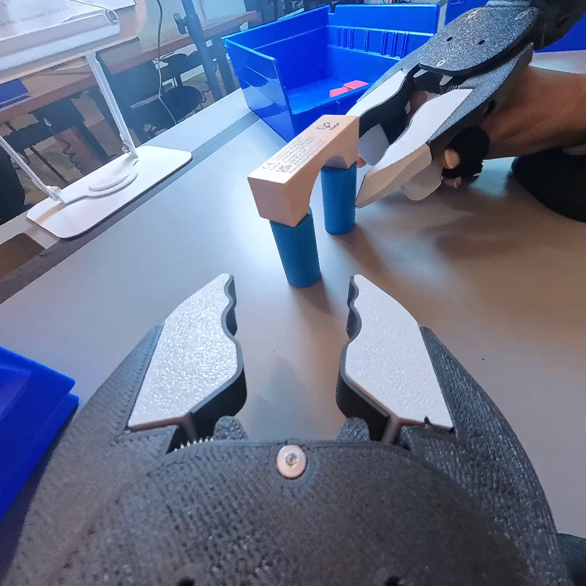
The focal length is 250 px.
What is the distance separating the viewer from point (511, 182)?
0.24m

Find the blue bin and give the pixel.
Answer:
(269,76)

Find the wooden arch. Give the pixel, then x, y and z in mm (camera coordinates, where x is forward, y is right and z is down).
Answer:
(304, 168), at (143, 7, -72)

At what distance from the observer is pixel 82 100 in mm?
1522

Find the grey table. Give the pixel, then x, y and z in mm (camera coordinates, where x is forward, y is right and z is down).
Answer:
(444, 301), at (176, 108, 6)

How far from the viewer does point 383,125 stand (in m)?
0.23

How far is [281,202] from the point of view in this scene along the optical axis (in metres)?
0.14

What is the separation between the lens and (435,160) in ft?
0.59

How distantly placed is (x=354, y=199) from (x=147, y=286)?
8.17 inches

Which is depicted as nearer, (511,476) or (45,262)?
(511,476)

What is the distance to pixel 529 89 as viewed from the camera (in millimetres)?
172

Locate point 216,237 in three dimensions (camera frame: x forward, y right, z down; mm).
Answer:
(265, -82, -59)

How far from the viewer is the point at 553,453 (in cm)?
11.8

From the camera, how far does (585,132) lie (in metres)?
0.19

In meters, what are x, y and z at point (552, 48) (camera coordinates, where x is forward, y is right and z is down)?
(0.410, 0.432, -0.407)

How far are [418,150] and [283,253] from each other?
11.2cm

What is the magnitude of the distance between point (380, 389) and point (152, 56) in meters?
1.97

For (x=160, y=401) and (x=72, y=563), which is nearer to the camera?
(x=72, y=563)

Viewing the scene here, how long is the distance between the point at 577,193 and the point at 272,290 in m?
0.25

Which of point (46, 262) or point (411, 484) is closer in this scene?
point (411, 484)
